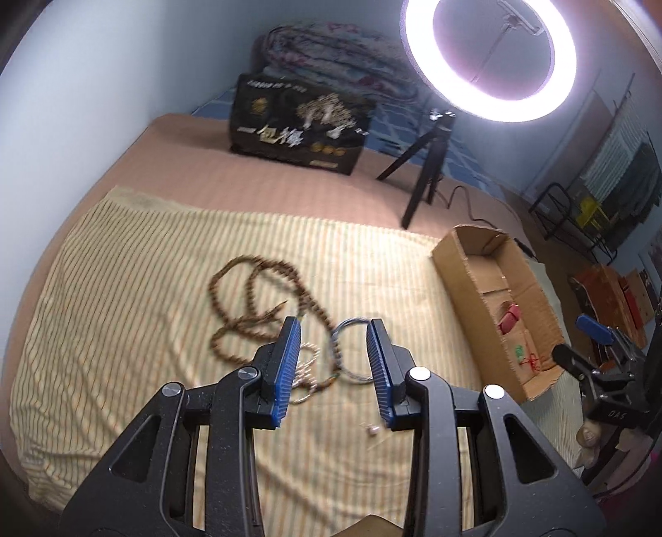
Q: Given the small pearl bead at (372, 430) and the black tripod at (426, 165), return the one farther from the camera.
A: black tripod
Q: Say whether the black printed bag at (298, 120) is located less than 200mm from the camera that shot this.
A: No.
Q: What's the difference between how far the folded quilt at (331, 54) is and how far the striped cloth at (123, 289) is from the camera, in mm? Digits only.
A: 584
